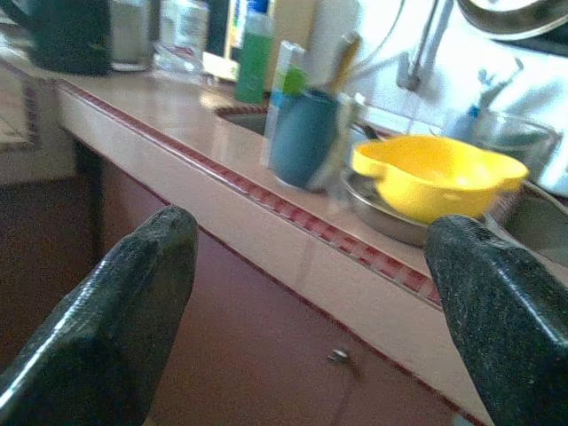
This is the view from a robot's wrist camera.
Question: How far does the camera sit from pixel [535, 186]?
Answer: 58.5 centimeters.

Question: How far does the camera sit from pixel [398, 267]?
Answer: 28.1 centimeters.

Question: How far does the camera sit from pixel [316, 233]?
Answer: 31.5 centimeters.

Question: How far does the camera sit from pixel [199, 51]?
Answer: 97.3 centimeters.

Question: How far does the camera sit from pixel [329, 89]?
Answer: 32.7 centimeters.

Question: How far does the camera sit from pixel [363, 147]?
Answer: 33.1 centimeters.

